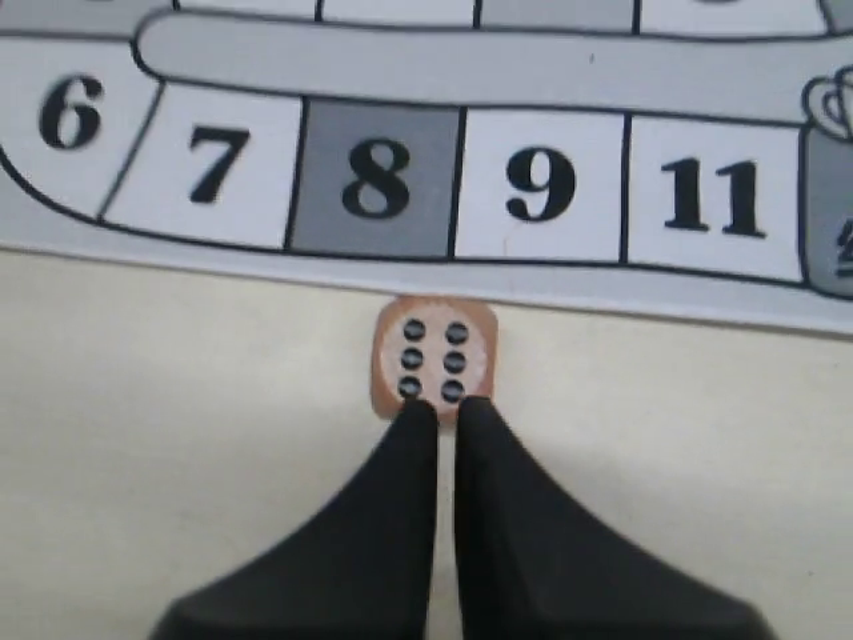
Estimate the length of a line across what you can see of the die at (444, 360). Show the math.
Real size ≈ 2.9 cm
Edges: (372, 355), (495, 365)
Size in the image = √((495 − 372)² + (365 − 355)²) = 123 px
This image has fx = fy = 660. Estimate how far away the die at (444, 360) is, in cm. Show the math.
Depth = focal length × real size ÷ size in the image = 660 × 2.9 ÷ 123 = 15.6 cm
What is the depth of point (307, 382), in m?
0.180
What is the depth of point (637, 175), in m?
0.183
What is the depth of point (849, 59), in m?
0.185
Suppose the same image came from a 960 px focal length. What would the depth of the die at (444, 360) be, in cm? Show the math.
Depth = focal length × real size ÷ size in the image = 960 × 2.9 ÷ 123 = 22.6 cm
